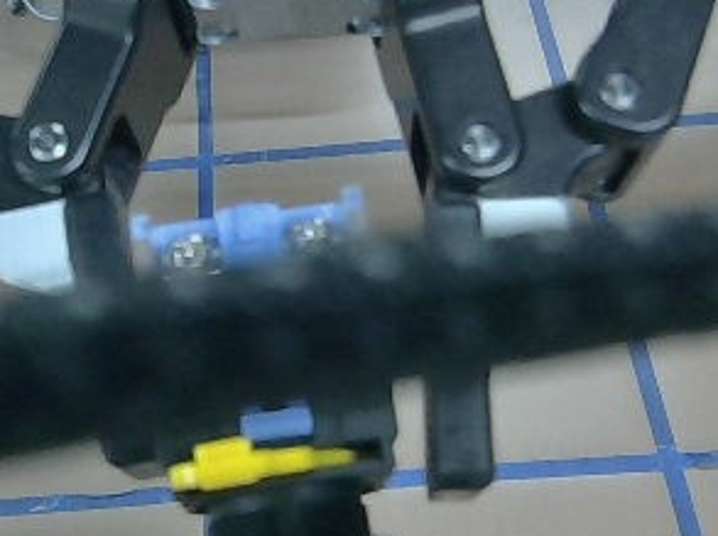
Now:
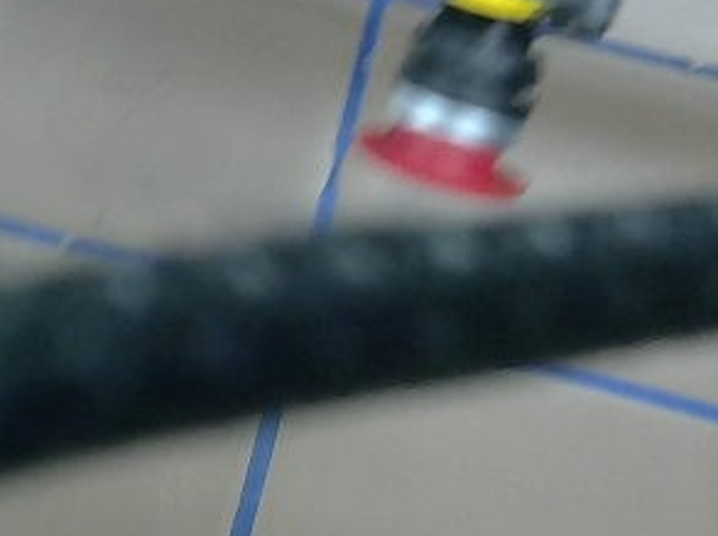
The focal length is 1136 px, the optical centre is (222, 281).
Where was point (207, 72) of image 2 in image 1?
hidden
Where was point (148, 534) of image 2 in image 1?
out of view
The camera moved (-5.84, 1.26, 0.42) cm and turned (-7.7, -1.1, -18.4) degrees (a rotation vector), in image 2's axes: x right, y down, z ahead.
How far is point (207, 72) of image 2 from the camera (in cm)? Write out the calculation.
Match in image 1: hidden, so can't triangulate
Estimated depth ≈ 68.3 cm
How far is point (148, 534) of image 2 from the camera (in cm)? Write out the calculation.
Match in image 1: out of view, so can't triangulate
Estimated depth ≈ 54.6 cm
